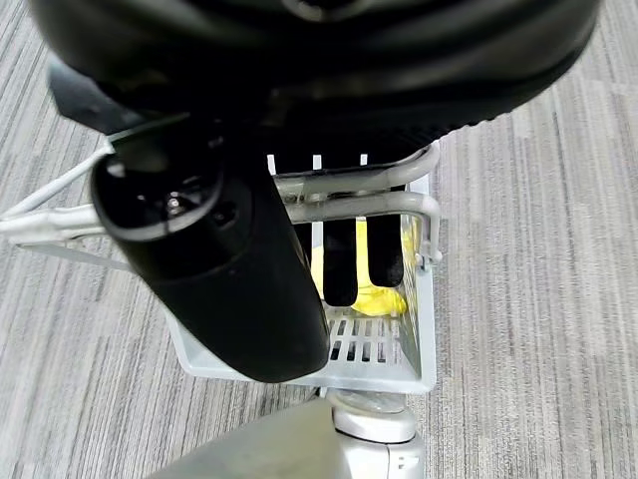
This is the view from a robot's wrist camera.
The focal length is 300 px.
[INFO] lens-to-point <582, 329> distance: 62.0 cm
[INFO] lens-to-point <288, 239> distance: 7.1 cm
[INFO] lens-to-point <31, 116> distance: 74.9 cm
[INFO] lens-to-point <593, 351> distance: 61.0 cm
[INFO] lens-to-point <574, 246> distance: 66.4 cm
[INFO] lens-to-point <404, 161> distance: 9.1 cm
[INFO] measured depth of point <446, 146>: 72.0 cm
